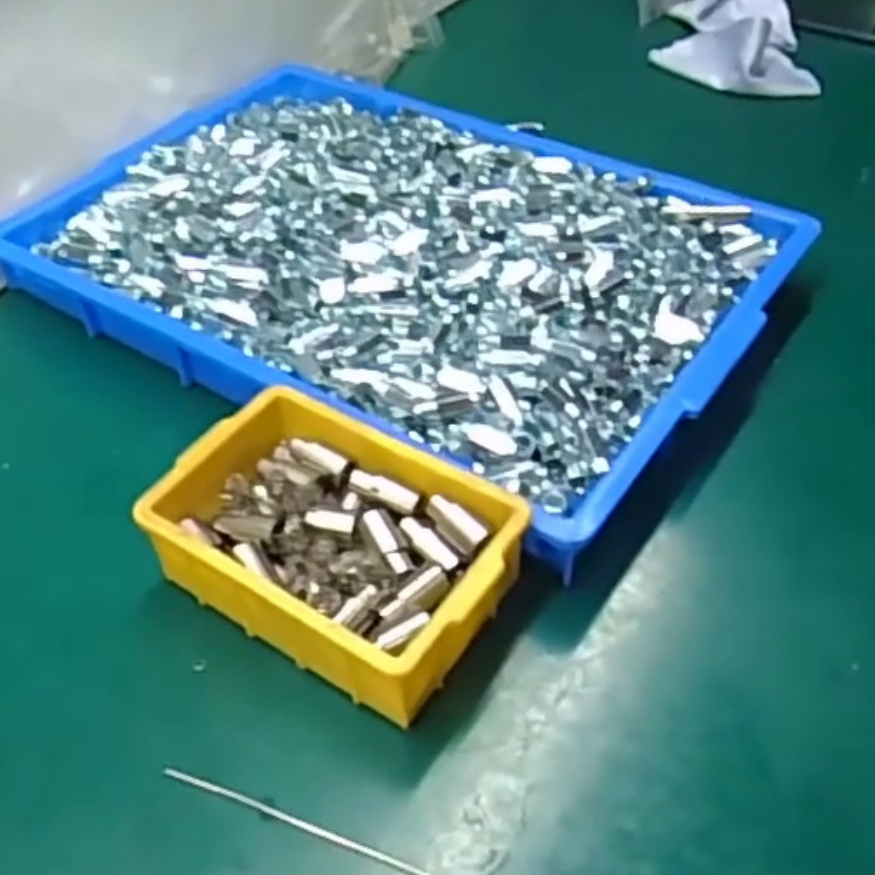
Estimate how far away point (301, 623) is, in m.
0.411
